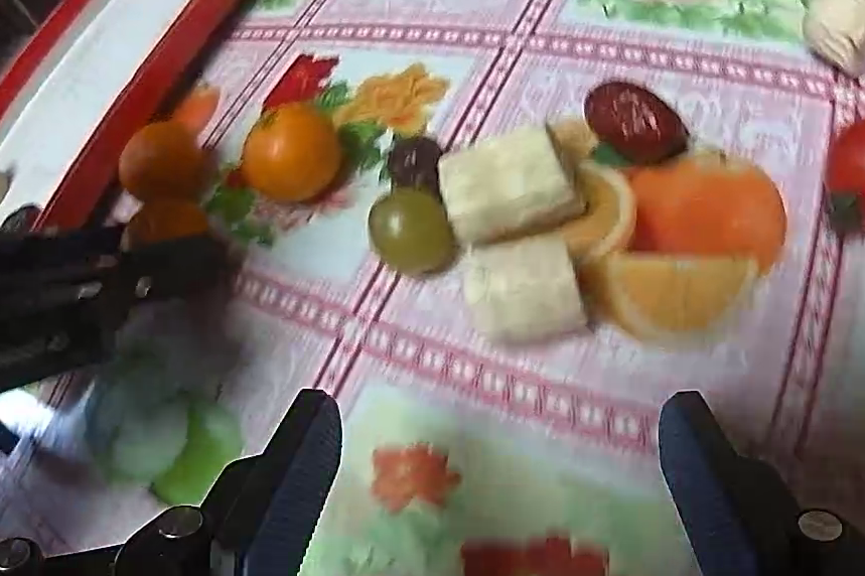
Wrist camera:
If the goal is to get the wrinkled date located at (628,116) farther from the photo's vertical midline, should I tap its left or right side?
left
A speaker who always confuses left and right asks for 'the right one' of the dark fruit located at (410,162) and the wrinkled date in this picture. Which do they actually want, the wrinkled date or the dark fruit located at (410,162)?
the dark fruit
